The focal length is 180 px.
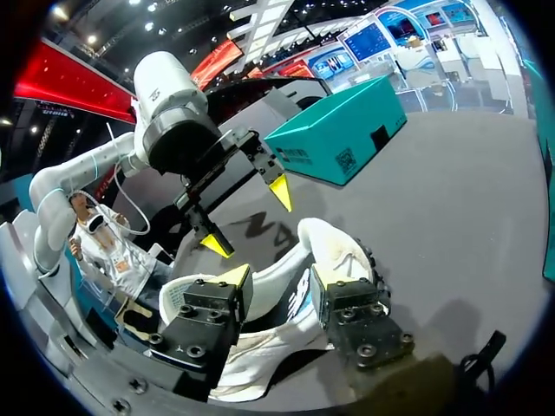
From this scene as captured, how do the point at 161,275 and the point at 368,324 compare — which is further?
the point at 161,275

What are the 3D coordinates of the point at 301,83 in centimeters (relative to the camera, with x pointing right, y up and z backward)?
(31.3, 181.9, -246.7)

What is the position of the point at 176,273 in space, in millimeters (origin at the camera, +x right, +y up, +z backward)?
(-386, -272, -560)

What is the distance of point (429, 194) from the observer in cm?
20.1

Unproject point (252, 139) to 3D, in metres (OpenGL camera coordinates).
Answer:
(-0.031, 0.065, -0.190)

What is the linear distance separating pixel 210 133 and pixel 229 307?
167 millimetres

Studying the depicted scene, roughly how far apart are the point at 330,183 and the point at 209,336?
15.41 inches

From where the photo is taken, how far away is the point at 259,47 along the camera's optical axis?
4.917m

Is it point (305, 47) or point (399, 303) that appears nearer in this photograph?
point (399, 303)

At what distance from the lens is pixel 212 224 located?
0.704ft

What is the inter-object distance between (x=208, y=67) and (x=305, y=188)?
21.375 feet

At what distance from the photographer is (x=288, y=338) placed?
0.100 metres

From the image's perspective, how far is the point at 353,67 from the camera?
17.253 ft

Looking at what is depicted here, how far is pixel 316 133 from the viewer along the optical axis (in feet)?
1.037

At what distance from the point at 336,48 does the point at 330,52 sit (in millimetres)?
299

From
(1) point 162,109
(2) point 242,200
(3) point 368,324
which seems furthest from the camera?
(2) point 242,200

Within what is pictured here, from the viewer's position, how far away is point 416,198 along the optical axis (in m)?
0.216

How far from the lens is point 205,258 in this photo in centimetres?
50.4

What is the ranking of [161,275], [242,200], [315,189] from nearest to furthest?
[315,189]
[242,200]
[161,275]

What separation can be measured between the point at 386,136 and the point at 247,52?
693.6cm

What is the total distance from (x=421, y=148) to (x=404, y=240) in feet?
0.716

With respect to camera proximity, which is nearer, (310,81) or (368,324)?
(368,324)

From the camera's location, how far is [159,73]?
0.612 feet
